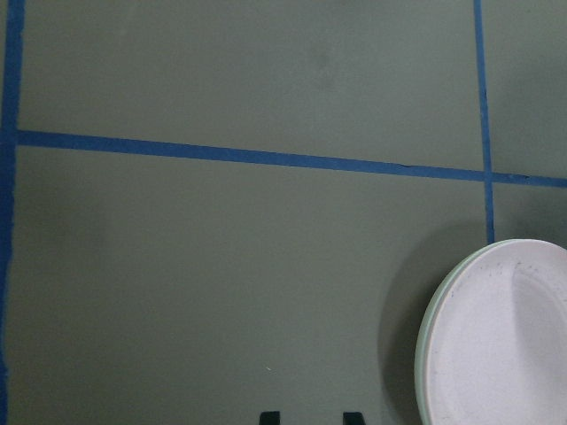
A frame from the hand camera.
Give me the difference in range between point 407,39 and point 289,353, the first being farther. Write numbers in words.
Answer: six centimetres
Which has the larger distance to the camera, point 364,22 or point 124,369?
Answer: point 364,22
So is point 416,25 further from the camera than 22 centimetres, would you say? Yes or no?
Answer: yes
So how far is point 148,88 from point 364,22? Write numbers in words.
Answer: twenty centimetres
